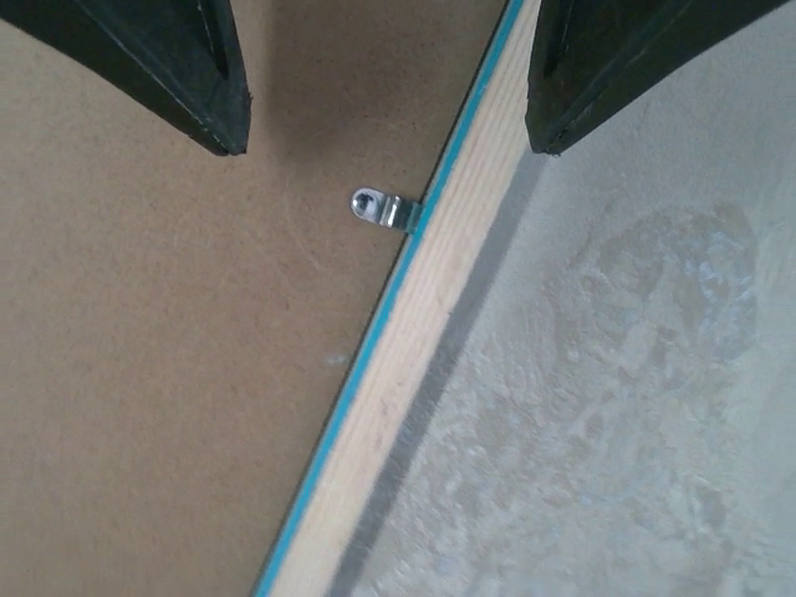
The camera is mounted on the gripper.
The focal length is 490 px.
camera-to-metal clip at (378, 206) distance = 12.4 centimeters
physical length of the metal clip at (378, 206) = 1.8 centimeters
